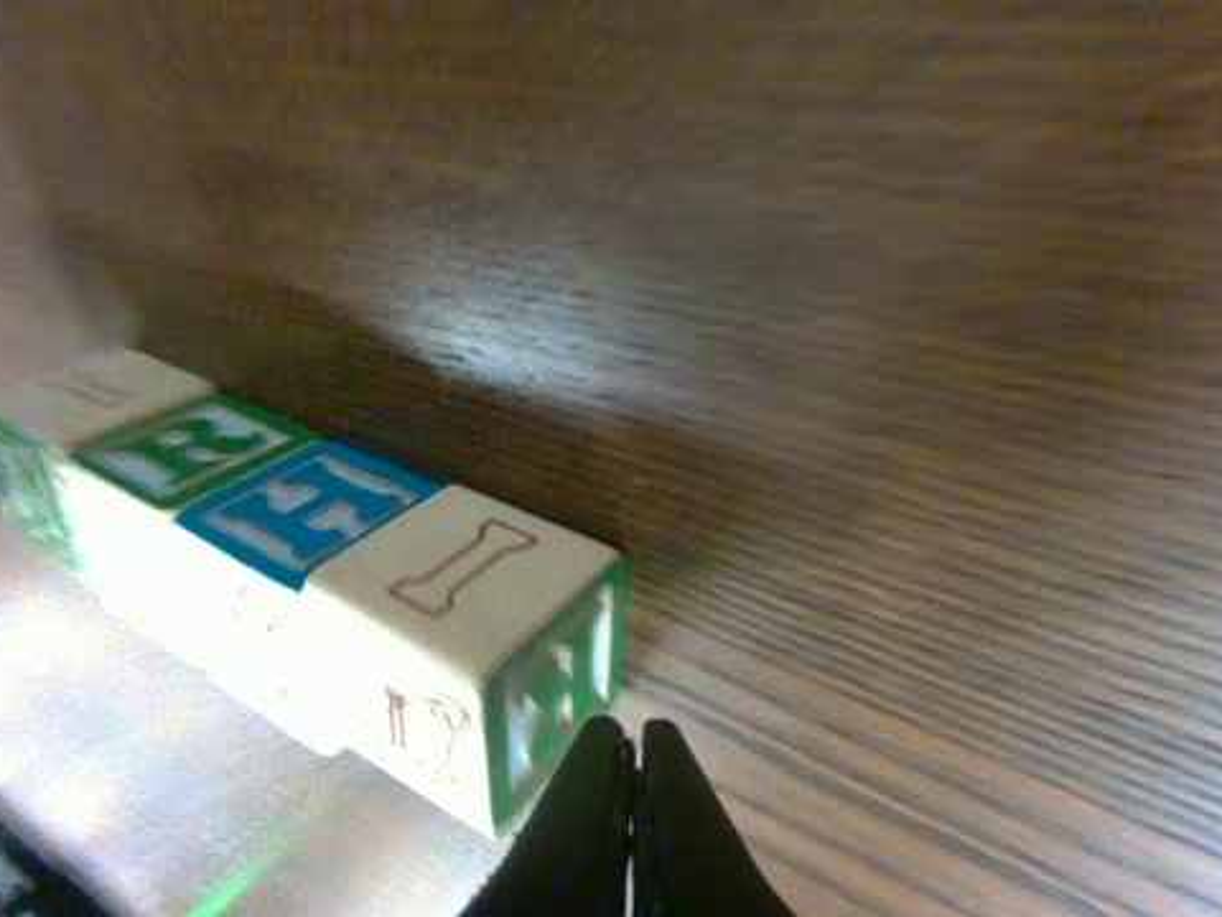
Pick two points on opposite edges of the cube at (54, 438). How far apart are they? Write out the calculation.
True size ≈ 3.6 cm
Edge pixels: (2, 505), (125, 349)
Size in pixels = √((125 - 2)² + (505 - 349)²) = 199 px
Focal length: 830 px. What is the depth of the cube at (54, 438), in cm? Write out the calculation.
Distance from the camera = focal length × true size / size in pixels = 830 × 3.6 / 199 = 15.0 cm
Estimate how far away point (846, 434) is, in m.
0.088
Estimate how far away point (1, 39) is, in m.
0.147
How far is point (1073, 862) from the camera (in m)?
0.094
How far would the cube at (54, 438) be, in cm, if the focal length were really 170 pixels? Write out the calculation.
Distance from the camera = focal length × true size / size in pixels = 170 × 3.6 / 199 = 3.1 cm
